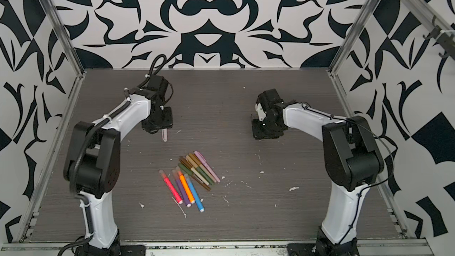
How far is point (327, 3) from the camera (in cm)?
102.9
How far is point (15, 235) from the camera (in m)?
0.838
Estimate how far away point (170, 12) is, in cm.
105.4
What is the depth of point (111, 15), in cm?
105.6
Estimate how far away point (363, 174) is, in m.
0.531
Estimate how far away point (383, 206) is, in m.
0.863
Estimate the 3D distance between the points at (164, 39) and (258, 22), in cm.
39.8
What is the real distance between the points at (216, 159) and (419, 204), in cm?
62.3
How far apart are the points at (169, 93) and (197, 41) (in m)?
0.404
